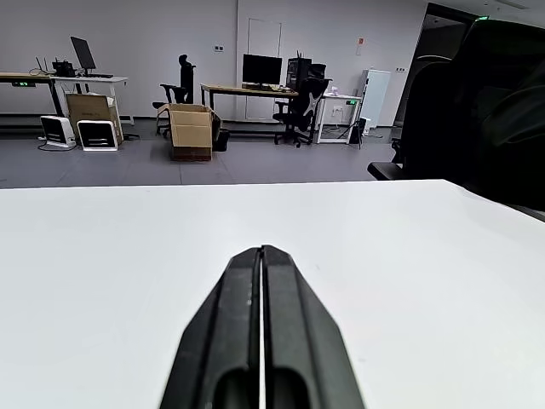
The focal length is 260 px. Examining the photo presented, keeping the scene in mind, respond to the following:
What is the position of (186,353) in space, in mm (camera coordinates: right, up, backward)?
(-19, -30, -59)

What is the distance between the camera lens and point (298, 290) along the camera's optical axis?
69mm

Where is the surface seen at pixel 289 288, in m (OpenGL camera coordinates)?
(0.005, -0.018, -0.069)

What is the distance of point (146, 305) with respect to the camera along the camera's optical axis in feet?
0.659

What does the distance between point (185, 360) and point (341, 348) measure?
3.5 centimetres

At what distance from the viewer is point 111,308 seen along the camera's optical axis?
19.6 cm

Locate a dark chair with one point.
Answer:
(485, 102)

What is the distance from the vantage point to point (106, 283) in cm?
21.7

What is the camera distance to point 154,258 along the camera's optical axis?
0.249 m

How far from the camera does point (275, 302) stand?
65 mm

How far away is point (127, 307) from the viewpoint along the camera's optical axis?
0.648 ft

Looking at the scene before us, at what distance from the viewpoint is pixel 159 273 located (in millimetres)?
233
